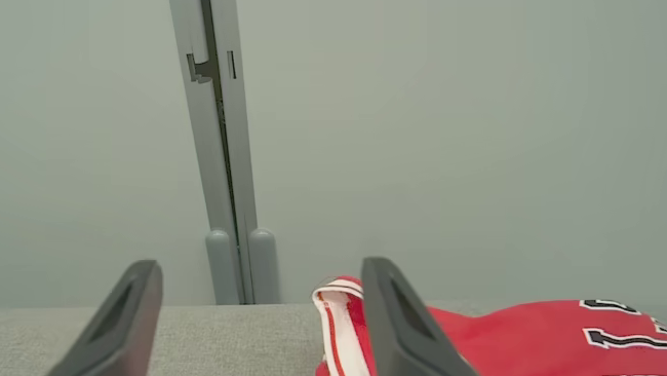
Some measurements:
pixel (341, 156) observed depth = 71.7cm
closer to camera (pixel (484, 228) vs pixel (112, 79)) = pixel (112, 79)
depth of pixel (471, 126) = 71.2cm
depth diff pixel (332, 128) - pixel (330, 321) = 37.8cm
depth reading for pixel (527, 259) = 80.8cm
